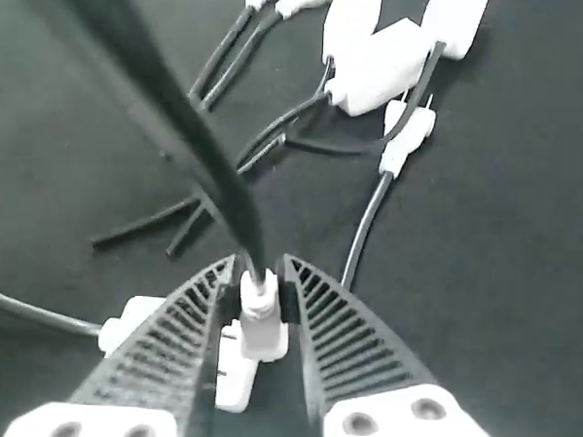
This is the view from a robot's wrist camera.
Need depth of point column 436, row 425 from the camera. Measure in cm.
Close to 7.4cm.

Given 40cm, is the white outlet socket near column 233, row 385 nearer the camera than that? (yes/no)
yes

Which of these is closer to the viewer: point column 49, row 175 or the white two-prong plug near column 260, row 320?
The white two-prong plug near column 260, row 320.

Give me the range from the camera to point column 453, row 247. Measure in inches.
Estimated at 7.3in.

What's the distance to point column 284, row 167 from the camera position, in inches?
Depth: 8.2in.

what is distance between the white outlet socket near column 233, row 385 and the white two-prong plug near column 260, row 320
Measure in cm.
They're about 4.3cm apart.

